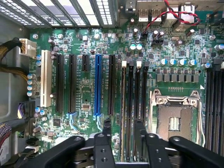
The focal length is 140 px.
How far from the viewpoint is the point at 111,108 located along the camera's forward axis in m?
0.208

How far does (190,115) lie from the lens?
201 mm

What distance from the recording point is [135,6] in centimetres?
18.0

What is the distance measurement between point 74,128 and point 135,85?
11.0cm

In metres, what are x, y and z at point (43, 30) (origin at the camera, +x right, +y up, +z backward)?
(-0.109, 0.089, -0.218)

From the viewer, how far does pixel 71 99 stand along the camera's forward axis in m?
0.209

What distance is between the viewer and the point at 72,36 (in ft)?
0.707

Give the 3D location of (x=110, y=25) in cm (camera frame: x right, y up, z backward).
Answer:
(-0.2, 8.8, -20.1)

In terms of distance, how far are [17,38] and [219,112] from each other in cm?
31.4

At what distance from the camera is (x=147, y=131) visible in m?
0.205

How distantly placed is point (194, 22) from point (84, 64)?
17.2cm

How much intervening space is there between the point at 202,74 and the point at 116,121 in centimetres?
14.5

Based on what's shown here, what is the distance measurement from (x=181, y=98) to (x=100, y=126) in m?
0.126

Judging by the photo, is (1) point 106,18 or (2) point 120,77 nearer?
(1) point 106,18

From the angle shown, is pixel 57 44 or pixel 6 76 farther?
pixel 57 44

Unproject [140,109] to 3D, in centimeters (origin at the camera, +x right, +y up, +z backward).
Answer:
(4.3, -3.6, -20.6)

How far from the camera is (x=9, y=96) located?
19.5 centimetres

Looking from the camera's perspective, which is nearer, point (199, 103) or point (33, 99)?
point (199, 103)

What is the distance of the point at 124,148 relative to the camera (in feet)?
0.685

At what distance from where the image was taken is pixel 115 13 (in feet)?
0.553

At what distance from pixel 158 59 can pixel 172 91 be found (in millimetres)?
51
